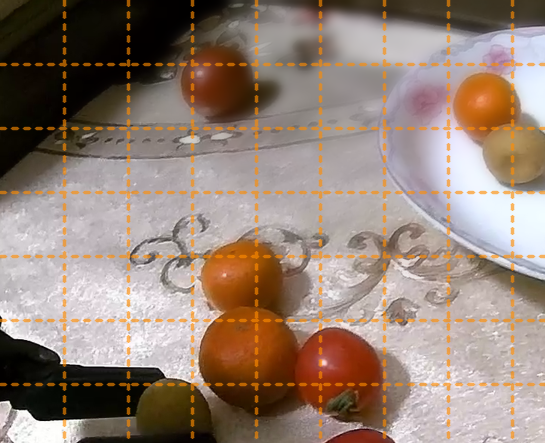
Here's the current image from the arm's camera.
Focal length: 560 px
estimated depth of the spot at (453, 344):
185 millimeters
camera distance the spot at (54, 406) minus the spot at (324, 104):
-148 millimeters
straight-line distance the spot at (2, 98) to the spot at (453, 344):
334 millimeters
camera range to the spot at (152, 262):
256 millimeters
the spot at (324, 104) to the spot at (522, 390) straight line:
198 millimeters
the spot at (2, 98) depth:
357 millimeters
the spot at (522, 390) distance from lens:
164 millimeters
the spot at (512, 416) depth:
159 millimeters
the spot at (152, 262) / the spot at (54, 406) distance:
101 millimeters
